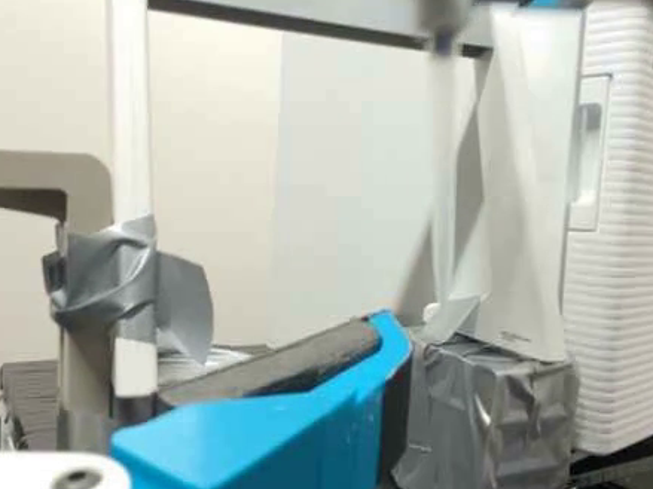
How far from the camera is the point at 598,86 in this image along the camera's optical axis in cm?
48.1

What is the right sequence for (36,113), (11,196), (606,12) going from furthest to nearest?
(36,113)
(606,12)
(11,196)

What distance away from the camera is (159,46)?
92.5 centimetres

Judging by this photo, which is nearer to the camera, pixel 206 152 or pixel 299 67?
pixel 299 67

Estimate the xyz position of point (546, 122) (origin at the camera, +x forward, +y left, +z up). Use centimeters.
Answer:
(49.7, -16.6, 9.2)

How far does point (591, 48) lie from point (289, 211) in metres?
0.348

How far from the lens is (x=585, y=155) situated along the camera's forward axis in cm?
48.5

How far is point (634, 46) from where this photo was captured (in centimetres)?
46.9

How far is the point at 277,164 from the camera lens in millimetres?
731

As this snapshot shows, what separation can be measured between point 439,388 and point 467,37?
25.8 centimetres

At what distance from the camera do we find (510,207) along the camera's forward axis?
0.470 metres

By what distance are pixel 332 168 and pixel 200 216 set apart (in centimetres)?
35.7

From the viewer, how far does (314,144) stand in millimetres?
686

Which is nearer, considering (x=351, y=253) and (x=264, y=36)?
(x=351, y=253)

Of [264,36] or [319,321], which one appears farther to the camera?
[264,36]

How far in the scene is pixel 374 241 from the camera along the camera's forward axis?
62.1cm

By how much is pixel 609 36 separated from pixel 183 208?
63.8cm

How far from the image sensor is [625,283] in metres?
0.472

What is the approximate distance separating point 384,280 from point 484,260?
4.36 inches

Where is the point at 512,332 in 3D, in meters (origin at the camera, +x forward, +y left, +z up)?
(0.464, -0.131, -0.062)

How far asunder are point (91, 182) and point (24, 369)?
561 mm

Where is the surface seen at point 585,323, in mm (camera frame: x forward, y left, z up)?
(481, -188, -58)

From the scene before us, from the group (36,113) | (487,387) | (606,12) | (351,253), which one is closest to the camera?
(487,387)
